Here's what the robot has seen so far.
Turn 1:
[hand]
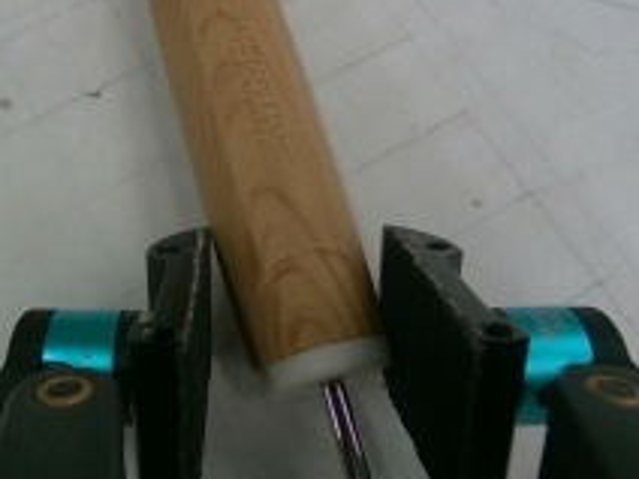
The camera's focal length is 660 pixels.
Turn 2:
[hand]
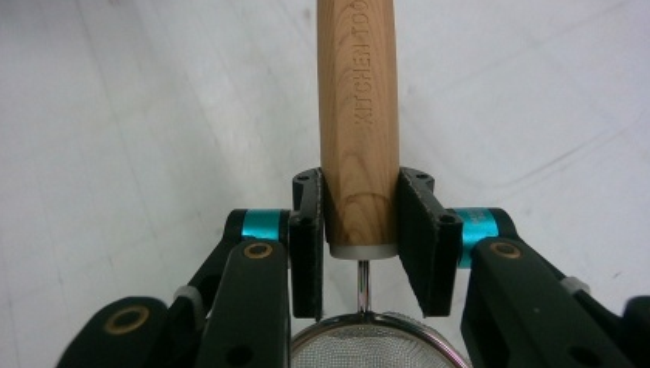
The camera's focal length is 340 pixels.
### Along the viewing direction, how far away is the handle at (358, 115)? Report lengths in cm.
9.2

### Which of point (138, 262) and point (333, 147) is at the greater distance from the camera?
point (138, 262)

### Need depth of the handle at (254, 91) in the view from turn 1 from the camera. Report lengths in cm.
10.5

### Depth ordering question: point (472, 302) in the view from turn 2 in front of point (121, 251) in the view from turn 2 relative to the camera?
Yes

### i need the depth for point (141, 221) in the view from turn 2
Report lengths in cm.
17.2

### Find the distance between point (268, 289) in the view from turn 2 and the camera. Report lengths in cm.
5.7

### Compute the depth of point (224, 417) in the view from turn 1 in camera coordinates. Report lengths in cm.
10.3

